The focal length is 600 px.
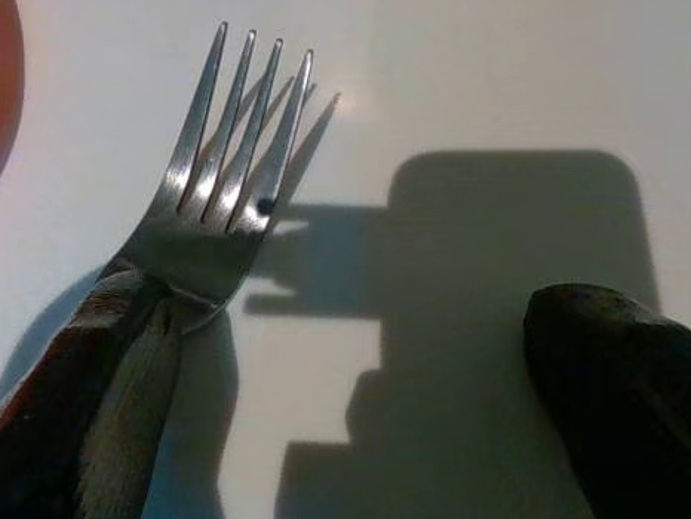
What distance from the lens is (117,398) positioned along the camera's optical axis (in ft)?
0.226

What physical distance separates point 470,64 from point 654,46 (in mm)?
44

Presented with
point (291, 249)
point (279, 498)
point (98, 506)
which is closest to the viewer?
point (98, 506)

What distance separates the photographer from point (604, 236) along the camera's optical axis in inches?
4.72

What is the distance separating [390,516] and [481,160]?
0.074 metres

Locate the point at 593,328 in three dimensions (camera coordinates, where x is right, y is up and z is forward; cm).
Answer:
(3.4, -0.9, 8.5)

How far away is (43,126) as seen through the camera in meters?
0.133

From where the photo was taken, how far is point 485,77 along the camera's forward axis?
0.141 metres

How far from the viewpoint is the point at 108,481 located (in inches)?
2.62

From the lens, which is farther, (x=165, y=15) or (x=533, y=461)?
(x=165, y=15)

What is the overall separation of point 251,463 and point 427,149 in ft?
0.243

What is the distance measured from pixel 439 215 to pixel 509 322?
0.026 metres

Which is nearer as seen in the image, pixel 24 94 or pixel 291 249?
pixel 291 249

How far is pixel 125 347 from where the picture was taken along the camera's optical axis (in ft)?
0.237

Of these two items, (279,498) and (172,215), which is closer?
(279,498)

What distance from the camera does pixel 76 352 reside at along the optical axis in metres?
0.070

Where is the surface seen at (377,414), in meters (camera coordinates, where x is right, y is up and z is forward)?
(0.005, -0.026, 0.103)

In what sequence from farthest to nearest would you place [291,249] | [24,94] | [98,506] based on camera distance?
[24,94] → [291,249] → [98,506]

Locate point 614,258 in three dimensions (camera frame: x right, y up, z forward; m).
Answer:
(0.051, 0.000, 0.117)

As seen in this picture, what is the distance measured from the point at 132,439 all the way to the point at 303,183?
0.219 feet

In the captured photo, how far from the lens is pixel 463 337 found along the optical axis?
110 mm

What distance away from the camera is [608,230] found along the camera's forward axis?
120mm

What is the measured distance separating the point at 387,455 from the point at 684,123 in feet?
0.320
